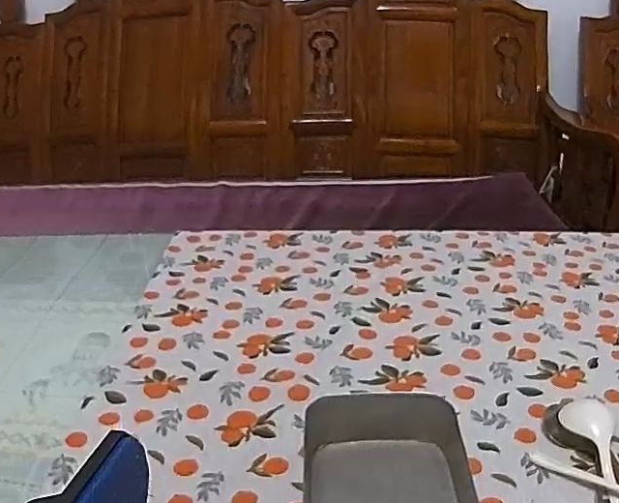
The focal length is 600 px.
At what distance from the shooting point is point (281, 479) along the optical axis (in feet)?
1.542

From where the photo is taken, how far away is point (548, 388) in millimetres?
558

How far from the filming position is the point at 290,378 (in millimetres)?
597

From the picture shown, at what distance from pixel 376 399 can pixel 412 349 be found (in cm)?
16.1

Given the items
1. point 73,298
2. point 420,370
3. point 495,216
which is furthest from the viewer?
point 495,216

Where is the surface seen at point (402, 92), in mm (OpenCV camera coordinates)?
(236, -415, 1496)

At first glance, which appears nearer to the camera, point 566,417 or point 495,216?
point 566,417

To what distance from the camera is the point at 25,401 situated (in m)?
0.569

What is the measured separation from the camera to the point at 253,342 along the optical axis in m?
0.658

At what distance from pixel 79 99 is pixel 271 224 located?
2.445 ft

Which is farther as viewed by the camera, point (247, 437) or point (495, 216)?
point (495, 216)

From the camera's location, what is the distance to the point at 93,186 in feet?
5.062

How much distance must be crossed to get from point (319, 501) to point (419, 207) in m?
0.945

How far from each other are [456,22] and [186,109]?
0.752 meters

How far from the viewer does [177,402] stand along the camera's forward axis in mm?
566

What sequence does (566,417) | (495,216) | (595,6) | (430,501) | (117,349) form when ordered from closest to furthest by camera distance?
1. (430,501)
2. (566,417)
3. (117,349)
4. (495,216)
5. (595,6)

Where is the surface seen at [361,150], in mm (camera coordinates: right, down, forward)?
(131, -262, 1524)

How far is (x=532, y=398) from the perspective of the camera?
1.792ft

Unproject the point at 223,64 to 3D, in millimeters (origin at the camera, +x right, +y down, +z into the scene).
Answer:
(-236, -495, 1521)

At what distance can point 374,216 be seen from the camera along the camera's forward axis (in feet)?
4.213

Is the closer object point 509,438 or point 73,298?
point 509,438

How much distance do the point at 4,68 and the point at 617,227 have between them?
5.503ft

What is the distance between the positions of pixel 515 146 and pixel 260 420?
1.197 m
